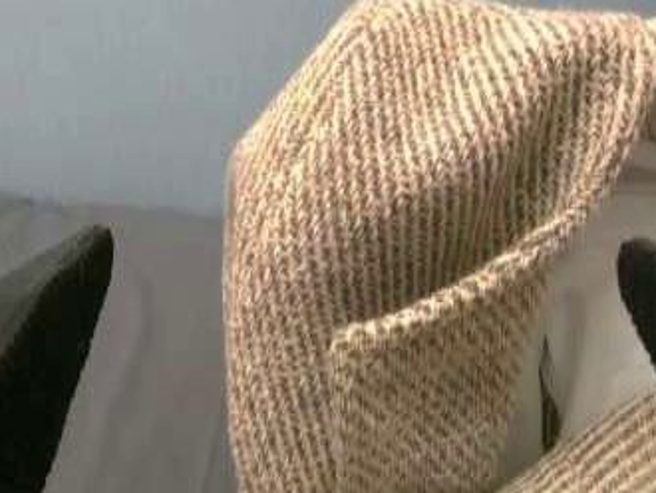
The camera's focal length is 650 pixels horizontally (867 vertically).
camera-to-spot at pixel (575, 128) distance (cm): 21.8
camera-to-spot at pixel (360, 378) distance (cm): 21.7
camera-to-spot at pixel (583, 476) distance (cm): 23.4
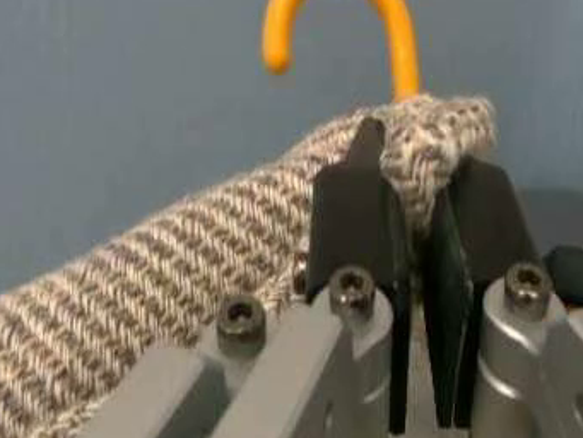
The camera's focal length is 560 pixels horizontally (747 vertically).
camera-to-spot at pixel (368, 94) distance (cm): 60.5
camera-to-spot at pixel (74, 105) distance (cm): 51.0
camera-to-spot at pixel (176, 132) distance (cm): 55.3
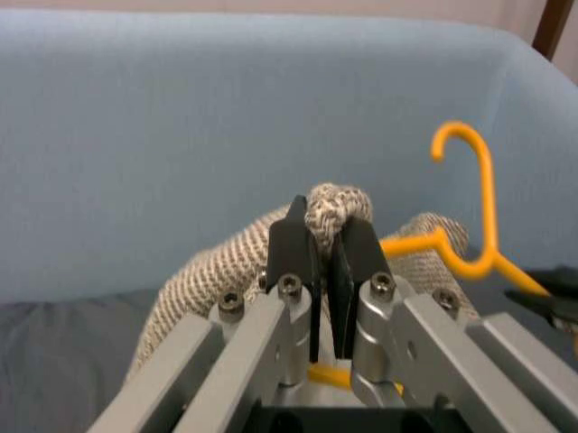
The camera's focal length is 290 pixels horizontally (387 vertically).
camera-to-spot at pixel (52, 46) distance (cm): 43.4
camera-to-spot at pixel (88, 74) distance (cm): 45.4
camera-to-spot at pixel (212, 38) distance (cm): 48.8
